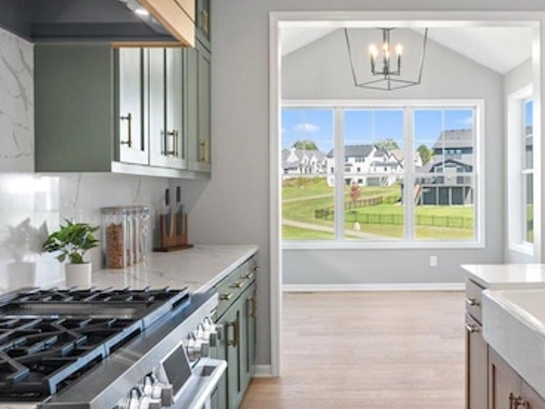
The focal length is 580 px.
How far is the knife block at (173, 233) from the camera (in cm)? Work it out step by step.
Edges: (173, 212), (173, 250)
True size ≈ 24.1 cm
Apparent size = 250 − 212 = 38 px
Distance = focal length × true size ÷ apparent size = 580 × 24.1 ÷ 38 = 367.8 cm
